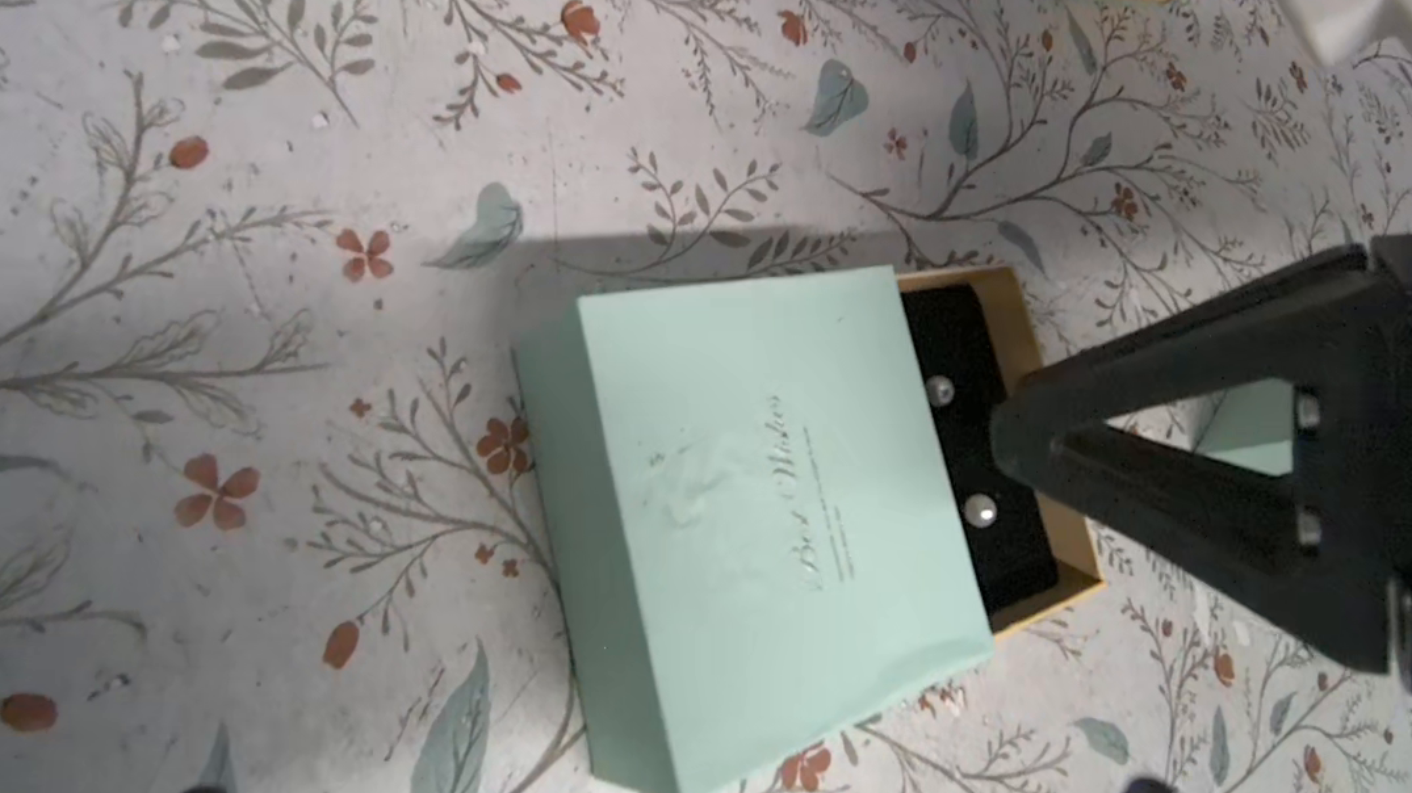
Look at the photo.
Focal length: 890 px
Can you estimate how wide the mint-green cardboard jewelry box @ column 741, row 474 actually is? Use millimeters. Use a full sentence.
Measured across, the mint-green cardboard jewelry box @ column 741, row 474 comes to 94mm.
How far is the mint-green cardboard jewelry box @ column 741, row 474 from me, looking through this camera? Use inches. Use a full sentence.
Measured from the camera, the mint-green cardboard jewelry box @ column 741, row 474 is 7.3in away.
